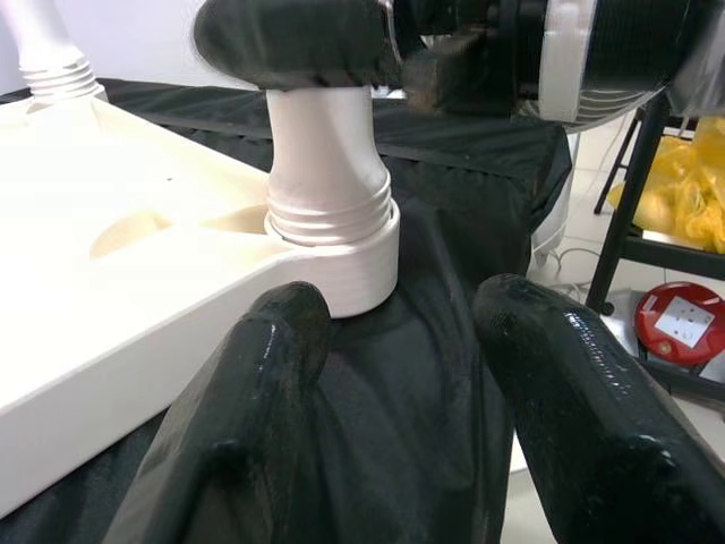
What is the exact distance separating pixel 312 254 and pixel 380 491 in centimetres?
9.5

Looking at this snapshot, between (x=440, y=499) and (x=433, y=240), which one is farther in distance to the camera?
(x=433, y=240)

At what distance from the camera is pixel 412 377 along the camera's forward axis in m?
0.180

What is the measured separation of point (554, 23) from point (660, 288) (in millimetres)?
1138

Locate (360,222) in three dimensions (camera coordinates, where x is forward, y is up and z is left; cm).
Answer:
(19.7, 2.2, 0.2)

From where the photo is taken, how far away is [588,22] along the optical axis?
114 millimetres

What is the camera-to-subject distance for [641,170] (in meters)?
0.795

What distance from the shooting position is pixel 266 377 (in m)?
0.064

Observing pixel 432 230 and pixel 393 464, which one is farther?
pixel 432 230

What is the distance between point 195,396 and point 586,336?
0.183 feet

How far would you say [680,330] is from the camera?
1.018 metres

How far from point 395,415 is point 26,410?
4.61 inches

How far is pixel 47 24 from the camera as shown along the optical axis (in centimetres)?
46.7

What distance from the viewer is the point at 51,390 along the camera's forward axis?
0.142 m

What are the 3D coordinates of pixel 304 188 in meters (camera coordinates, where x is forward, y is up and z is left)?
(0.190, 0.035, 0.025)

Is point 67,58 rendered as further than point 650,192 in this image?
No

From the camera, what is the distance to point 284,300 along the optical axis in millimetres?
86

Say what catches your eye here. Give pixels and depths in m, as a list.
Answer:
- threaded socket [334,244]: 0.198 m
